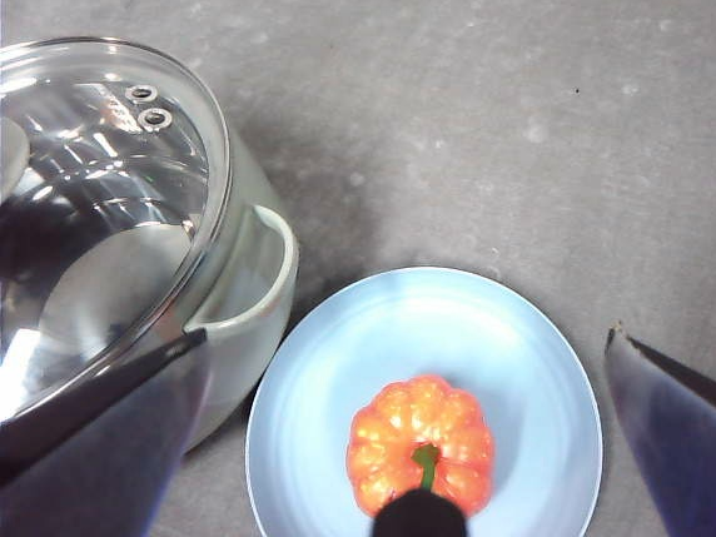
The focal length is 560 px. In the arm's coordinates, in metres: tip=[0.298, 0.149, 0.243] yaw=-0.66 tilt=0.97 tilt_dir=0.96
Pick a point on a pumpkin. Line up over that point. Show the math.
Pumpkin: pixel (419, 438)
Going straight down, the gripper lands at: (431, 484)
Error right in the picture ≈ -0.006 m
Error up in the picture ≈ 0.021 m
Picture right, in the arm's axes = (cos(yaw), sin(yaw)) = (cos(-0.66), sin(-0.66)) = (0.790, -0.613)
Picture up, in the arm's axes = (-sin(yaw), cos(yaw)) = (0.613, 0.790)
Move = error right × picture right + error up × picture up = -0.006 × (0.790, -0.613) + 0.021 × (0.613, 0.790) = (0.008, 0.020) m
Target = tip + move = (0.298, 0.149) + (0.008, 0.020) = (0.306, 0.169) m
Distance to move = √(0.008² + 0.020²) = 0.022 m
Already lined up (within 0.02 m)? 0.022 ≥ 0.02, so no
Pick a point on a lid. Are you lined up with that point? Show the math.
Lid: pixel (88, 187)
Going straight down, the gripper lands at: (431, 484)
Error right in the picture ≈ -0.229 m
Error up in the picture ≈ 0.187 m
Picture right, in the arm's axes = (cos(yaw), sin(yaw)) = (cos(-0.66), sin(-0.66)) = (0.790, -0.613)
Picture up, in the arm's axes = (-sin(yaw), cos(yaw)) = (0.613, 0.790)
Move = error right × picture right + error up × picture up = -0.229 × (0.790, -0.613) + 0.187 × (0.613, 0.790) = (-0.066, 0.288) m
Target = tip + move = (0.298, 0.149) + (-0.066, 0.288) = (0.232, 0.437) m
Distance to move = √((-0.066)² + 0.288²) = 0.295 m
Lined up (within 0.02 m)? 0.295 ≥ 0.02, so no
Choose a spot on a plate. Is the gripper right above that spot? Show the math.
Plate: pixel (413, 313)
Going straight down, the gripper lands at: (431, 484)
Error right in the picture ≈ -0.012 m
Error up in the picture ≈ 0.111 m
Picture right, in the arm's axes = (cos(yaw), sin(yaw)) = (cos(-0.66), sin(-0.66)) = (0.790, -0.613)
Picture up, in the arm's axes = (-sin(yaw), cos(yaw)) = (0.613, 0.790)
Move = error right × picture right + error up × picture up = -0.012 × (0.790, -0.613) + 0.111 × (0.613, 0.790) = (0.059, 0.095) m
Target = tip + move = (0.298, 0.149) + (0.059, 0.095) = (0.357, 0.244) m
Distance to move = √(0.059² + 0.095²) = 0.112 m
Lined up (within 0.02 m)? 0.112 ≥ 0.02, so no
